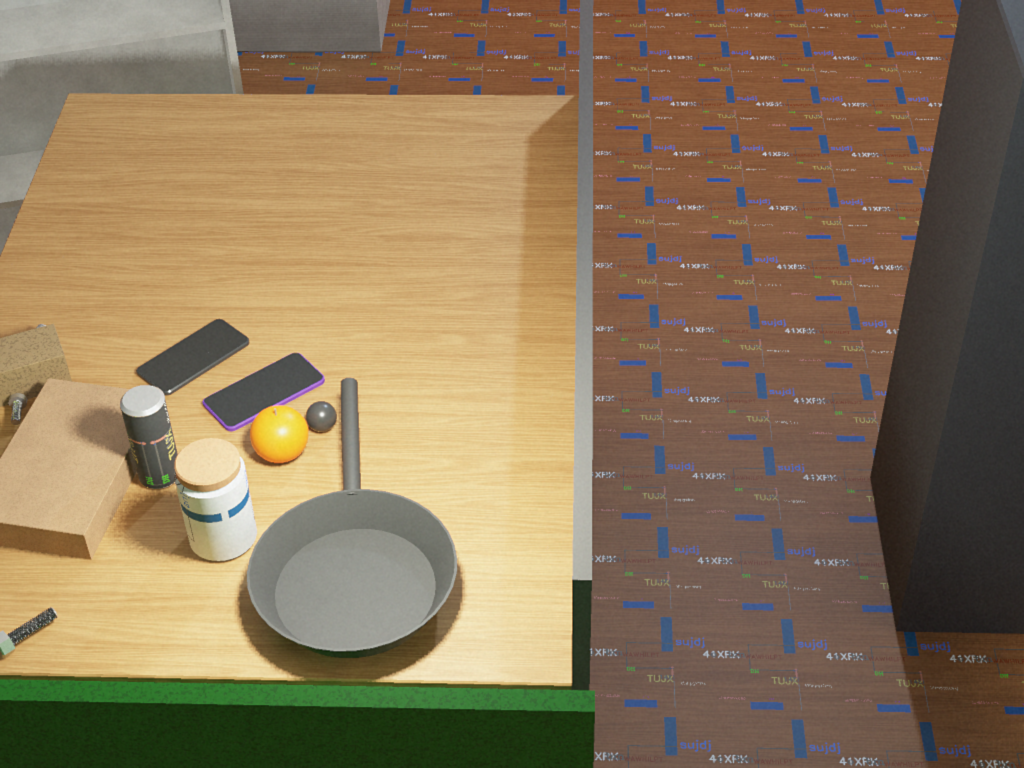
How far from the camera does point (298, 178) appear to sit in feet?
8.110

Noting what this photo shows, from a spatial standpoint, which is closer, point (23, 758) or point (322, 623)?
point (23, 758)

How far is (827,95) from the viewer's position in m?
3.830

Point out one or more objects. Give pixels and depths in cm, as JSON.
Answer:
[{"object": "bolt", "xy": [25, 631], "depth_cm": 183.1}, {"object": "pan", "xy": [352, 562], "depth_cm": 191.1}]

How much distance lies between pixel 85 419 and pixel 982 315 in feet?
3.912

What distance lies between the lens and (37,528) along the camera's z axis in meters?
1.906

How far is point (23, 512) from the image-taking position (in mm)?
1923

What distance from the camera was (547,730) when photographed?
1295mm

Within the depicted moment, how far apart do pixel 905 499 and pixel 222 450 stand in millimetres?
1227

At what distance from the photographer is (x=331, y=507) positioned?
1.938m

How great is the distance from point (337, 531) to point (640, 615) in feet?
2.974

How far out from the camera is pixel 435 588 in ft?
6.165

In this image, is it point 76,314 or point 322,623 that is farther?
point 76,314

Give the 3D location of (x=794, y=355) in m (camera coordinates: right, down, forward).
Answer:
(0.553, -0.056, 3.177)

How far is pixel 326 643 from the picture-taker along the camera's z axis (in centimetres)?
182.5

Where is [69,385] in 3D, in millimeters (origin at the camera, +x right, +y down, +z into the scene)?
(-567, 2, 2082)

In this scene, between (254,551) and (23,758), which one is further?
(254,551)

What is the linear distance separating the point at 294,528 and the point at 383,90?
214.8cm
